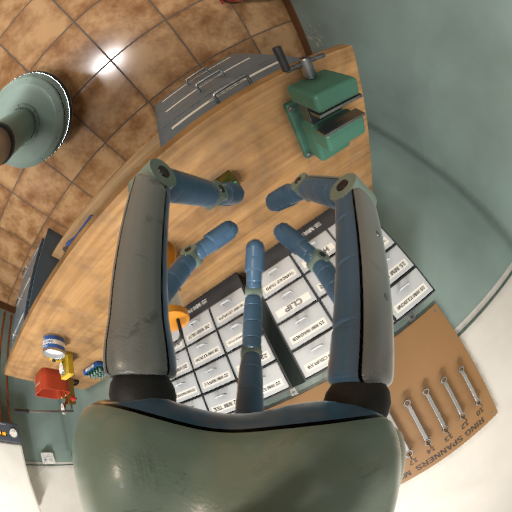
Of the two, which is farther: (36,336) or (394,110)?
(394,110)

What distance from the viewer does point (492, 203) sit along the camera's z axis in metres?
0.523

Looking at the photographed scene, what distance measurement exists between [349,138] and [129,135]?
1.148 metres

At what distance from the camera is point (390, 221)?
2.556ft

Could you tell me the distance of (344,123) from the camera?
1.133ft

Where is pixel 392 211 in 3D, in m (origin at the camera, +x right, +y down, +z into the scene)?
(0.548, -0.179, 0.790)

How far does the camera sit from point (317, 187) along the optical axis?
3.81 inches

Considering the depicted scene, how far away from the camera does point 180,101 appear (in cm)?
67.0

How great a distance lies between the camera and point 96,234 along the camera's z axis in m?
0.437

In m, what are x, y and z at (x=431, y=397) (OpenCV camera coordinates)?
(0.548, 0.442, 0.462)

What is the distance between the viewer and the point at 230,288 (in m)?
0.759

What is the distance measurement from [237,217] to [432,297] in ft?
2.270

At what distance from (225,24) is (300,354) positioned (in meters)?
1.468

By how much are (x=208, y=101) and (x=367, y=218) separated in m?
0.653

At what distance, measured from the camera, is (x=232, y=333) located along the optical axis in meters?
0.680

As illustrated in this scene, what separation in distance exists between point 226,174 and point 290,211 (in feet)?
0.855

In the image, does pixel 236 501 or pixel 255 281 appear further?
pixel 255 281

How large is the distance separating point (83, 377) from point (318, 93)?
1.660m

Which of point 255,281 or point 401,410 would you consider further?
point 401,410

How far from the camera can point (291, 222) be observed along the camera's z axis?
0.703 meters

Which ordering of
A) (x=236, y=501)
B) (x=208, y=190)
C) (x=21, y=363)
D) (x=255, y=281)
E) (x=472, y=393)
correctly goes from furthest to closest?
1. (x=21, y=363)
2. (x=472, y=393)
3. (x=255, y=281)
4. (x=208, y=190)
5. (x=236, y=501)

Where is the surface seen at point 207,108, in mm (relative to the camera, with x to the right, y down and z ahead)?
(-128, -388, 504)

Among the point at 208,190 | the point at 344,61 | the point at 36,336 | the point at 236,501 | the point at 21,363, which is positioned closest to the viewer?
the point at 236,501
